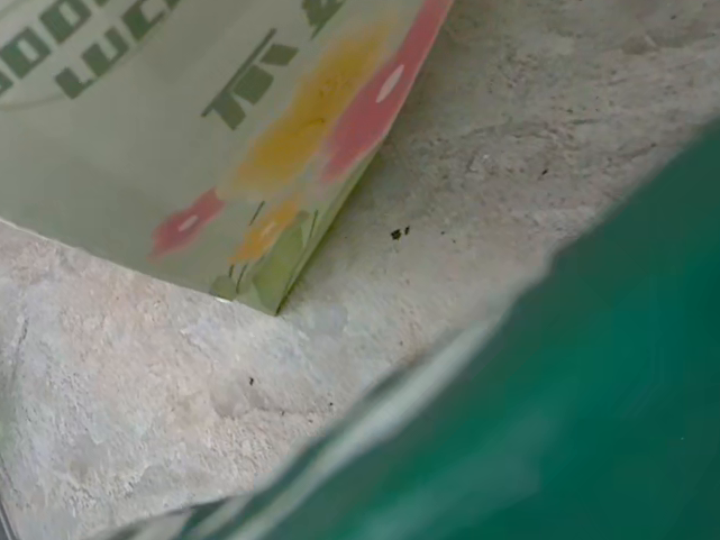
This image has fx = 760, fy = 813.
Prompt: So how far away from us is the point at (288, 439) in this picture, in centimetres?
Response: ~30.9 centimetres

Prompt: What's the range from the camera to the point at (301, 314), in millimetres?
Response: ~321 millimetres

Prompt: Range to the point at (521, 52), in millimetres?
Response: ~305 millimetres

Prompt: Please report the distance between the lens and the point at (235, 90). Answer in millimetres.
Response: ~146 millimetres

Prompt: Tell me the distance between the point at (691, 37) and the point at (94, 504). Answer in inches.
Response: ~11.2 inches

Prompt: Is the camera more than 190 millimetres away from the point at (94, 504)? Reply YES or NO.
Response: YES

